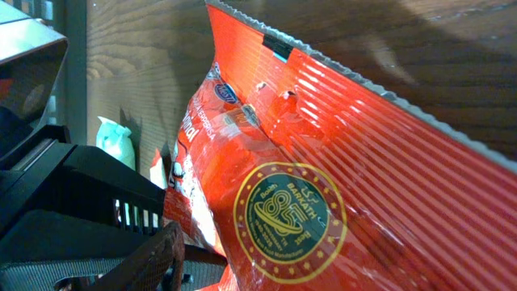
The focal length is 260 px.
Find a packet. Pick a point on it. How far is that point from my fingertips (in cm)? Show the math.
Where the fingertips would meet: at (255, 240), depth: about 9.5 cm
Packet: at (339, 179), depth: about 7.9 cm
Ahead = object depth - fingertip depth = 7.9 - 9.5 = -1.6 cm
Right of the fingertips: about 2.5 cm
Down from the fingertips: about -2.4 cm
Total distance = sqrt(ahead^2 + right^2 + down^2) = sqrt((-1.6)^2 + 2.5^2 + (-2.4)^2) = 3.8 cm
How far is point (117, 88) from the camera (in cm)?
31.1
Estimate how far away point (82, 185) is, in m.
0.113
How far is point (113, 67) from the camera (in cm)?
32.2
